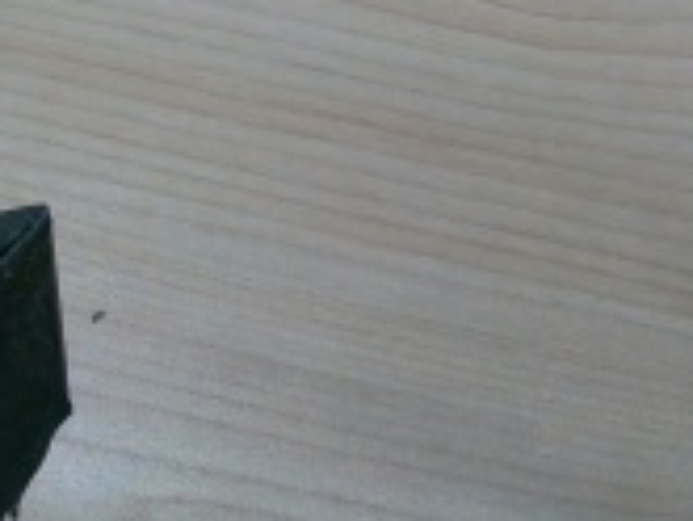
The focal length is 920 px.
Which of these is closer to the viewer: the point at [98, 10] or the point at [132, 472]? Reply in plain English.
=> The point at [132, 472] is nearer the lens.
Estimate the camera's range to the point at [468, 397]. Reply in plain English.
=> Roughly 142 millimeters.
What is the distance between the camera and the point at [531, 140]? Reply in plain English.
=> Somewhere near 167 millimeters.
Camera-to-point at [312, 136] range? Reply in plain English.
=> It's 169 millimeters away.
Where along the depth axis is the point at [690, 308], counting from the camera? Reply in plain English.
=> About 148 millimeters from the camera.
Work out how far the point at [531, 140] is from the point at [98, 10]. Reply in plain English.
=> Roughly 93 millimeters in a straight line.
